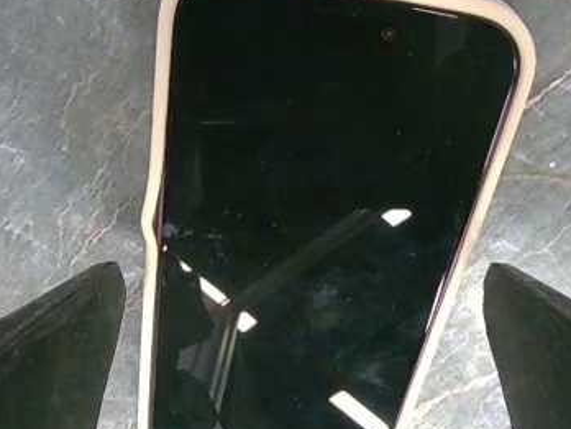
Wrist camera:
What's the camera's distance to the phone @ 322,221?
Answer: Approximately 5.8 inches
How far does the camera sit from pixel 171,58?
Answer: Approximately 5.1 inches
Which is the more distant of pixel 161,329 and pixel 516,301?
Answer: Pixel 161,329
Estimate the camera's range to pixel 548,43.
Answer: Approximately 5.2 inches
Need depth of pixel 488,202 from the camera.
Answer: Approximately 5.6 inches
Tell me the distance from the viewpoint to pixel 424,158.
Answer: Approximately 5.4 inches
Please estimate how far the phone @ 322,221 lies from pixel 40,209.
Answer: Approximately 2.9 inches
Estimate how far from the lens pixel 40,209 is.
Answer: Approximately 6.5 inches
